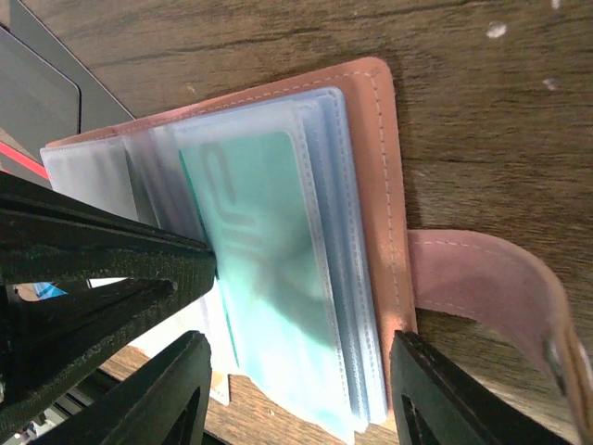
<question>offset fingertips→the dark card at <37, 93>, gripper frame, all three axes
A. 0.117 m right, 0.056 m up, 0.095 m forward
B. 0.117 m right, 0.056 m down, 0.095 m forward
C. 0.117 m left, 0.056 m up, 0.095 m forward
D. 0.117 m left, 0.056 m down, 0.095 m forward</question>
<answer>C.</answer>
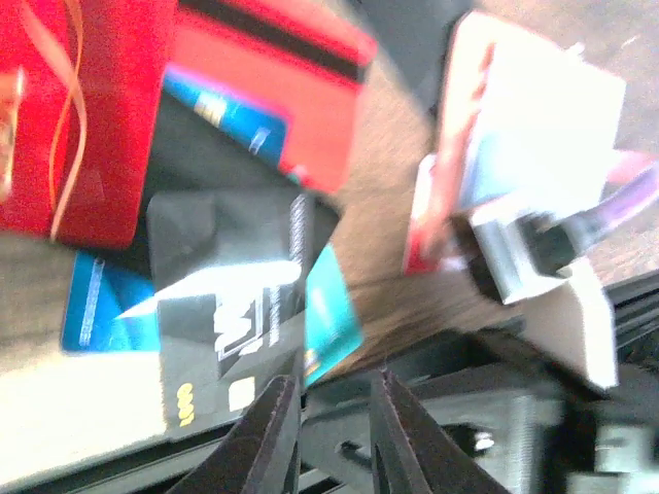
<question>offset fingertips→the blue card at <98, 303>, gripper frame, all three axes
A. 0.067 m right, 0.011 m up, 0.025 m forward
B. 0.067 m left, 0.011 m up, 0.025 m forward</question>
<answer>B.</answer>
